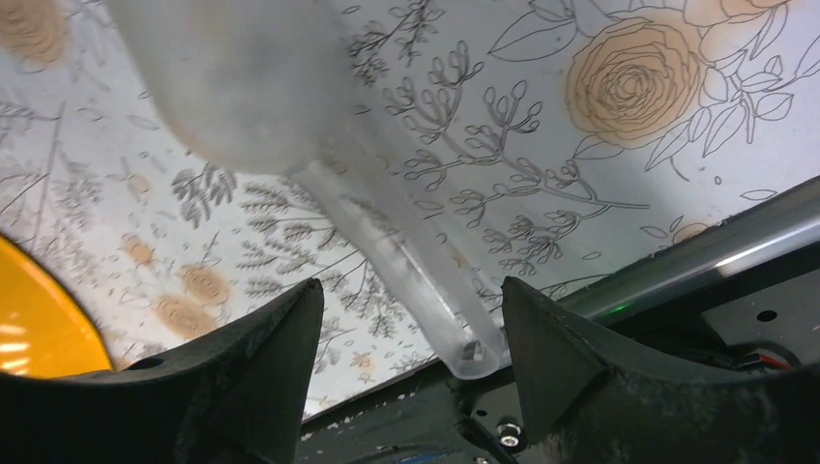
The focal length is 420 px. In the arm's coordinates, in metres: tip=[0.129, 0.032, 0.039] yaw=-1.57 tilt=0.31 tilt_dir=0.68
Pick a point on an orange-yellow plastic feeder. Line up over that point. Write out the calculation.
Orange-yellow plastic feeder: at (52, 347)
Spot straight below the gripper: (429, 231)
Error right in the picture ≈ -0.237 m
Error up in the picture ≈ -0.106 m
Picture right, in the arm's axes = (cos(yaw), sin(yaw)) = (cos(-1.57), sin(-1.57)) = (0.001, -1.000)
Picture up, in the arm's axes = (-sin(yaw), cos(yaw)) = (1.000, 0.001)
Move = error right × picture right + error up × picture up = -0.237 × (0.001, -1.000) + (-0.106) × (1.000, 0.001) = (-0.106, 0.237) m
Target = tip + move = (0.129, 0.032) + (-0.106, 0.237) = (0.023, 0.269) m
Length of the move = √((-0.106)² + 0.237²) = 0.260 m
Lined up to begin with (within 0.02 m)? 0.260 ≥ 0.02, so no
